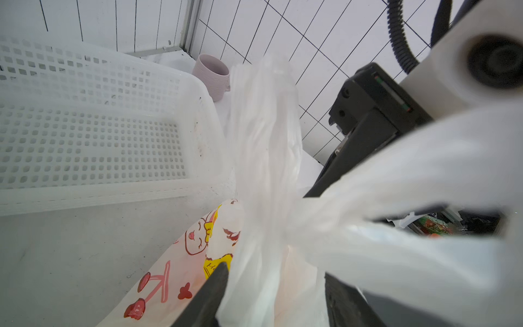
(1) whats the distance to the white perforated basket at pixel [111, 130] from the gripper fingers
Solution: Approximately 41.0 cm.
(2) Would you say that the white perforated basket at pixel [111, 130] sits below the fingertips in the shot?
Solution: No.
